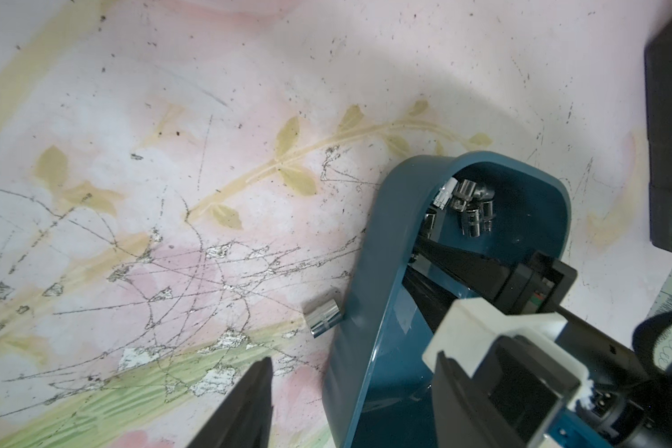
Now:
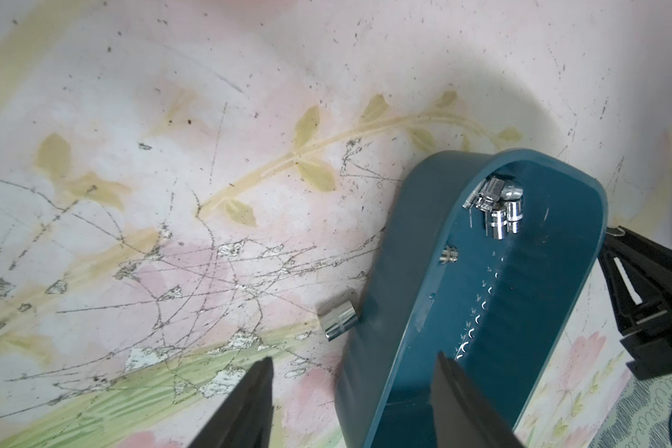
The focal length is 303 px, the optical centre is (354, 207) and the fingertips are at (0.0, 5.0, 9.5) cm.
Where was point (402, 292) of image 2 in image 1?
[379, 288]
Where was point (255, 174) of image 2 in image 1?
[240, 180]
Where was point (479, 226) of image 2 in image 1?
[455, 225]
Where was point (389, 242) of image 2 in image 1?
[369, 242]
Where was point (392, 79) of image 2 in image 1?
[366, 90]
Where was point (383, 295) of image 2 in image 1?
[364, 292]
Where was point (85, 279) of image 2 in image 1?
[81, 282]
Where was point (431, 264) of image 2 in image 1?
[404, 260]
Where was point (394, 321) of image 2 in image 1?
[373, 316]
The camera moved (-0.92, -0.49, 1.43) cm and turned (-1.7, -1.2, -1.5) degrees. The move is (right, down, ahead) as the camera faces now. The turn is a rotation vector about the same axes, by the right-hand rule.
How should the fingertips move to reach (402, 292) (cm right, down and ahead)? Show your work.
In image 1: (379, 288)
Lens distortion: small
Corrected for the turn = (379, 288) rotated by (1.7, 1.2, 1.5) degrees = (383, 279)
Parallax in x = 383 - 402 = -19 px
Pixels from centre = 383 - 354 = 29 px
Depth = (focal length * move right - pixels from centre * move ahead) / parallax = (303 * (-0.92) - 29 * 1.43) / (-19) = (-278.76 - 41.47) / (-19) = -320.23 / (-19) = 16.9 cm
Right of the camera ≈ 2.7 cm
Down from the camera ≈ 4.4 cm
From the fingertips = (right, down, depth) - fingertips = (2.7, 4.4, 16.9) - (0.0, 5.0, 9.5) = (2.7, -0.6, 7.4) cm
Between the fingers? no
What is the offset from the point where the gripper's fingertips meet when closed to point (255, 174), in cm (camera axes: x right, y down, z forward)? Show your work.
In image 1: (240, 180)
Lens distortion: small
Corrected for the turn = (240, 180) rotated by (1.7, 1.2, 1.5) degrees = (248, 168)
Parallax in x = 248 - 255 = -7 px, too small to triangulate
Depth by eye ≈ 17.1 cm
Right of the camera ≈ -5.6 cm
Down from the camera ≈ -1.7 cm
From the fingertips = (right, down, depth) - fingertips = (-5.6, -1.7, 17.1) - (0.0, 5.0, 9.5) = (-5.6, -6.7, 7.6) cm
Between the fingers? no
